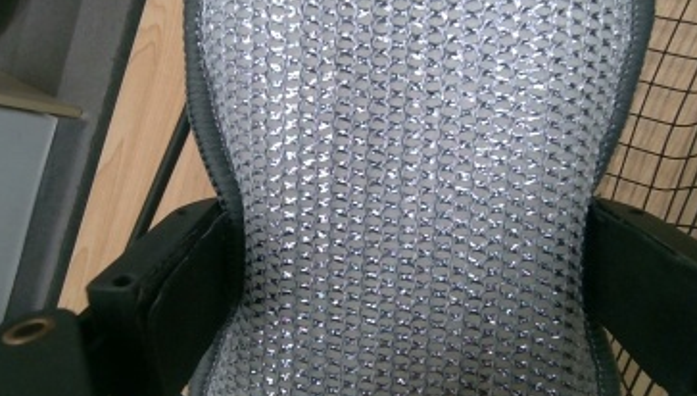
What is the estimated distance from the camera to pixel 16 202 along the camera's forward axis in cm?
109.0

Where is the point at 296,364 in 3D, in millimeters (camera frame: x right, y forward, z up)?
(-10, 84, -33)

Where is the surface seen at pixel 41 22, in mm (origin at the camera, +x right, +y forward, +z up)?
(-873, 1191, 500)

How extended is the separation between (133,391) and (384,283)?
1.77 inches

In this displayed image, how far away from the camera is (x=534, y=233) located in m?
0.08

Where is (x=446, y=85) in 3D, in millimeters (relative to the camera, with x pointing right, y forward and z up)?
(18, 76, 21)

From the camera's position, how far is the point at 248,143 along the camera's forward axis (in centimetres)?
7.9

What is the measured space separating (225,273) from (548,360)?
67 mm

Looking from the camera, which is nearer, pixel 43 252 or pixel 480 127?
pixel 480 127

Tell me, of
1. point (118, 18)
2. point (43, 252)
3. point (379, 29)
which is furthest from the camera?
point (43, 252)

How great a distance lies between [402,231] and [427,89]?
0.03m

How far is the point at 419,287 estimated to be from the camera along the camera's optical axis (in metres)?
0.08

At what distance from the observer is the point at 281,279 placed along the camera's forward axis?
0.273 feet

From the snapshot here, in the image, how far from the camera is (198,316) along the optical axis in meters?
0.07

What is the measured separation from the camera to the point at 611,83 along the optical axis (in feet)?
0.25

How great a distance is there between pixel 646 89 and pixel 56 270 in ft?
4.76

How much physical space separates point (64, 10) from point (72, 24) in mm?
52

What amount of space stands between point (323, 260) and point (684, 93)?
16.8 cm

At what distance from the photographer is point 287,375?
8.5cm

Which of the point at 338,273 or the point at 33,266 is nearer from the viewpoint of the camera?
the point at 338,273

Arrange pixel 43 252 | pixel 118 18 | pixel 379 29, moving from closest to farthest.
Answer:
pixel 379 29
pixel 118 18
pixel 43 252

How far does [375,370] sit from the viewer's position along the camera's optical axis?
0.08 meters
